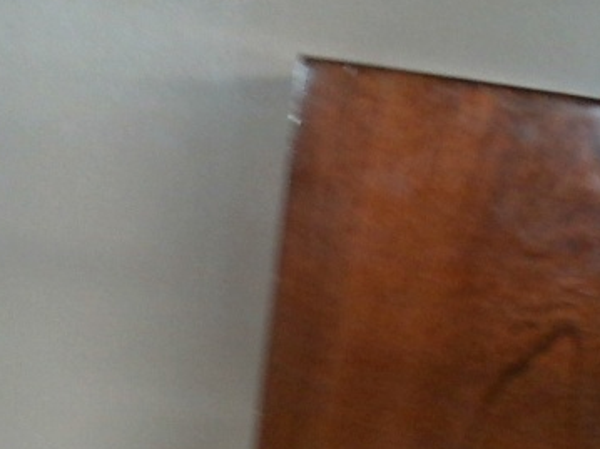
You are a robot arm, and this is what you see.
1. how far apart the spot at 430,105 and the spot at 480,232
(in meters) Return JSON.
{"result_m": 0.068}
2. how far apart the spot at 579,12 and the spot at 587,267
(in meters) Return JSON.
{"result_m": 0.266}
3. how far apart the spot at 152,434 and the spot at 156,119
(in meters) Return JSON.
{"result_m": 0.293}
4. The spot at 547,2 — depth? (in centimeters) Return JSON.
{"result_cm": 50.5}
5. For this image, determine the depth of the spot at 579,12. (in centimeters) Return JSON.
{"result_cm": 50.3}
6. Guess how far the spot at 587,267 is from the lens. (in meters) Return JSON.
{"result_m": 0.324}
